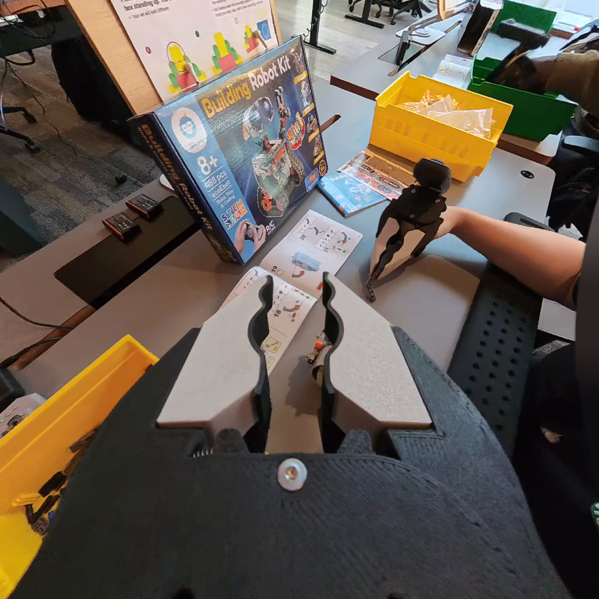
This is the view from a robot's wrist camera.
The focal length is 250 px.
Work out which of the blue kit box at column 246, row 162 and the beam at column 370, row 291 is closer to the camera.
Between the beam at column 370, row 291 and the blue kit box at column 246, row 162, the nearer to the camera turns out to be the blue kit box.
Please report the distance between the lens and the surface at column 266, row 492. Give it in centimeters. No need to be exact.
The range from the camera to the surface at column 266, row 492 is 5 cm.
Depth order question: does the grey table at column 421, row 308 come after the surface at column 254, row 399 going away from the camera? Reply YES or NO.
YES
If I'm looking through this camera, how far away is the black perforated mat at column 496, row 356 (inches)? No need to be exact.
Seen from the camera, the black perforated mat at column 496, row 356 lies at a depth of 15 in.
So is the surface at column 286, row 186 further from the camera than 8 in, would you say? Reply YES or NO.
YES
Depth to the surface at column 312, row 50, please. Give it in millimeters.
The distance from the camera to the surface at column 312, row 50 is 2836 mm.
